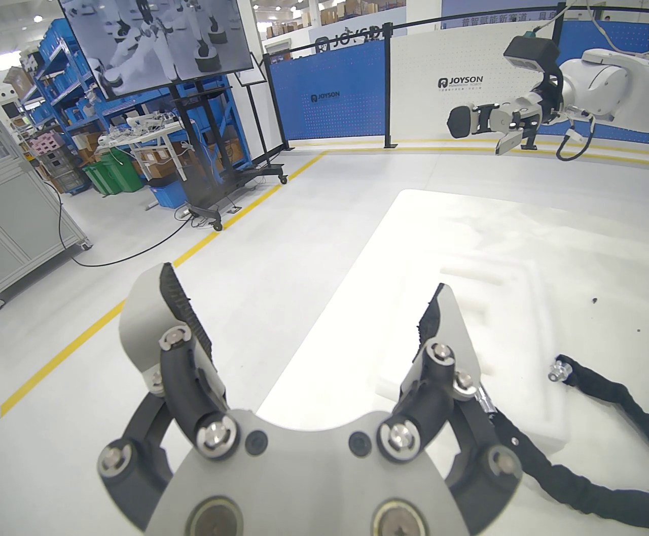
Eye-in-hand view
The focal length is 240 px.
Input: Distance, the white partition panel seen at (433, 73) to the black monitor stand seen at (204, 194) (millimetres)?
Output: ~2503 mm
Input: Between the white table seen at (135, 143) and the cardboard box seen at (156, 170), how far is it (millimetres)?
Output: ~480 mm
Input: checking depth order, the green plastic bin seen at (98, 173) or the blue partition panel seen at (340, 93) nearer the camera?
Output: the blue partition panel
